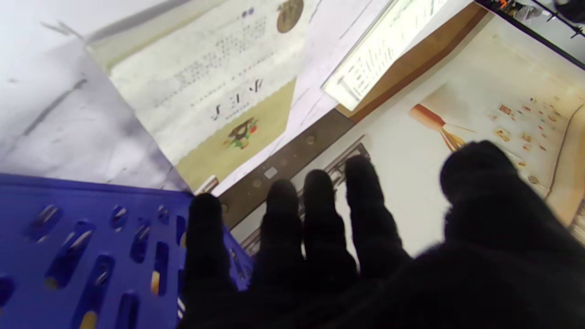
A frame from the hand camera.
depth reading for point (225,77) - 0.180 meters
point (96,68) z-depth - 0.113 meters
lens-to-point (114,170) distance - 0.171 meters
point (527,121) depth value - 0.590 meters
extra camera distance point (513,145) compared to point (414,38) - 0.100 meters
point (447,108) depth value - 0.596 meters
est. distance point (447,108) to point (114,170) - 0.674 meters
